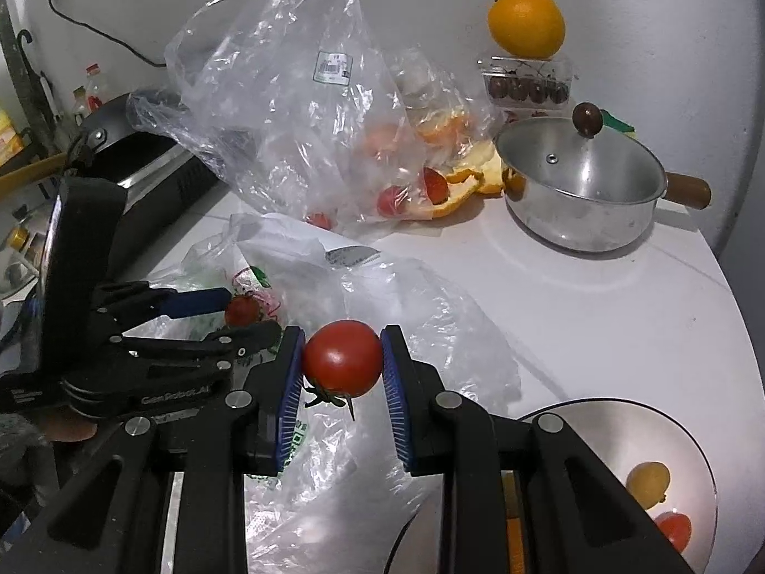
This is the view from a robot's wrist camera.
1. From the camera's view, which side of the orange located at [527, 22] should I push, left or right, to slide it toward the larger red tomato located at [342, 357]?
Right
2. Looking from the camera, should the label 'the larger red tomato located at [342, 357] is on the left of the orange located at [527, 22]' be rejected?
No
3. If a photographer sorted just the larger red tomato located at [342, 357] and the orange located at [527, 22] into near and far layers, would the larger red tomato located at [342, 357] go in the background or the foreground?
The foreground
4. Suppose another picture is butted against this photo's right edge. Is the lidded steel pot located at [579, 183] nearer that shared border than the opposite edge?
Yes
